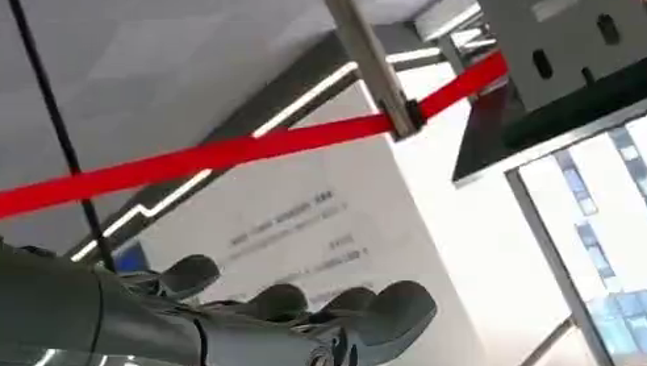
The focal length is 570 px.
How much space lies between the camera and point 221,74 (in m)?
3.13

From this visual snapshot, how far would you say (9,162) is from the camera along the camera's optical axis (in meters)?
3.00

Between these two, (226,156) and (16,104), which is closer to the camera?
(226,156)

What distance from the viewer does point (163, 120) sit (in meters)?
3.45

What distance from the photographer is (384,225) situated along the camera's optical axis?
3.33 metres

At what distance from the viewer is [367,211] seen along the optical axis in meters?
3.39

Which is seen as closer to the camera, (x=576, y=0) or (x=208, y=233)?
(x=576, y=0)

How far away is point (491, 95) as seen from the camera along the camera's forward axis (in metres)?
1.16

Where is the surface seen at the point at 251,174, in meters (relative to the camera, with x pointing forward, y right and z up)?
(4.045, -0.518, 0.062)

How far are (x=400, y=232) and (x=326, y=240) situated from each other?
592 millimetres

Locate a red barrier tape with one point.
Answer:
[272,145]

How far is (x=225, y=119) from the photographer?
3.97 meters

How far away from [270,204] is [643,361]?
2.64 meters

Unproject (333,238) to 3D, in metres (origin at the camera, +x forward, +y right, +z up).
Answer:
(3.633, 0.053, -0.350)

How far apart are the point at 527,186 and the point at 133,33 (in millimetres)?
2856

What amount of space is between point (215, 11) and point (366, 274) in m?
1.85

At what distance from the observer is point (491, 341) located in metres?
3.12

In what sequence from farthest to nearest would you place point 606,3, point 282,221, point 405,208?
point 282,221, point 405,208, point 606,3
